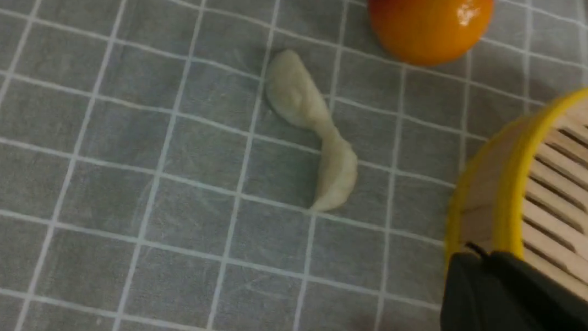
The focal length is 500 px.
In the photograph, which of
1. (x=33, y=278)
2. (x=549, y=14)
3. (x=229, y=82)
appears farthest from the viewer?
(x=549, y=14)

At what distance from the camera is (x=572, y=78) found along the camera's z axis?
397 millimetres

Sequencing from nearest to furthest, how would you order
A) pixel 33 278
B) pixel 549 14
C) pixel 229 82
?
pixel 33 278 < pixel 229 82 < pixel 549 14

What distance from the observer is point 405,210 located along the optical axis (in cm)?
32.8

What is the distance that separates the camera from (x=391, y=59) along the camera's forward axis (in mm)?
362

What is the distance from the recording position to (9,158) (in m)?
0.281

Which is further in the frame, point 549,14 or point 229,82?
point 549,14

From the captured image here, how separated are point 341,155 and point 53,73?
7.26 inches

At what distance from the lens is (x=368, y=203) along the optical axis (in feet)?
1.062

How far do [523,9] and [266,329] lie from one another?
325mm

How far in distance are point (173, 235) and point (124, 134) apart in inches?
2.71

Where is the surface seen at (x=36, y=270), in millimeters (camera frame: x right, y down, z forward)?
(-138, 57, 267)

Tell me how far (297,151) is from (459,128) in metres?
0.123

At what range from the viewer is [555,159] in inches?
13.16

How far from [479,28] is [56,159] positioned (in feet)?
0.870

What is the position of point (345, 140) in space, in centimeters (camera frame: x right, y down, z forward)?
(3.4, -1.7, 33.3)

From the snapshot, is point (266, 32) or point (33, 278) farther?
point (266, 32)

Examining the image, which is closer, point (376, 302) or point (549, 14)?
point (376, 302)

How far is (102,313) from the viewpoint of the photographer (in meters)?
0.267

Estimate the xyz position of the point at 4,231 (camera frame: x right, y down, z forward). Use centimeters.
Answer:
(-15.7, 3.6, 26.9)

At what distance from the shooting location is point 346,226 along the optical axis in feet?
1.037

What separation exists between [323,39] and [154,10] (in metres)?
0.117

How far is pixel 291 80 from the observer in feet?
1.088
